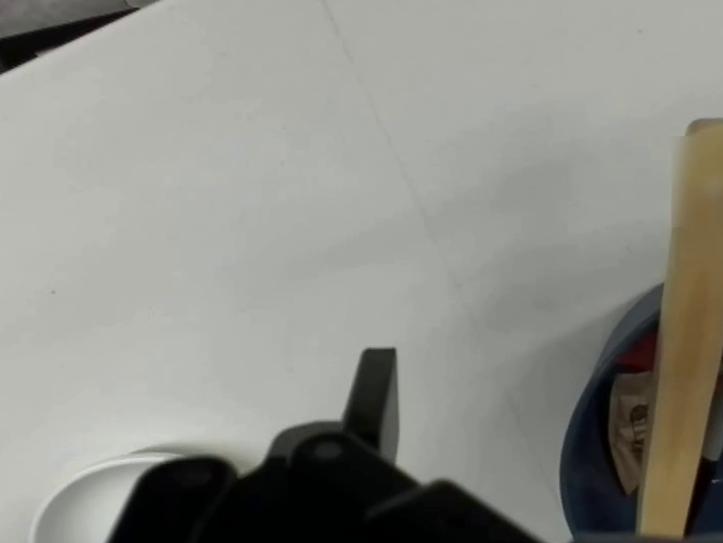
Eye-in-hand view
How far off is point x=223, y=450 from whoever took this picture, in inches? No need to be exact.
15 inches
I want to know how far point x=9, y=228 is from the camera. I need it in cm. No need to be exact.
33 centimetres
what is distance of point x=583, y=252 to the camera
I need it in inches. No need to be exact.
13 inches
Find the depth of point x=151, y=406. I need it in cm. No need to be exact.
36 centimetres
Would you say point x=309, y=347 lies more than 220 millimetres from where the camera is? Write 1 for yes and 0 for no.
1
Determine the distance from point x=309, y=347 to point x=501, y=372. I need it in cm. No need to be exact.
9 centimetres
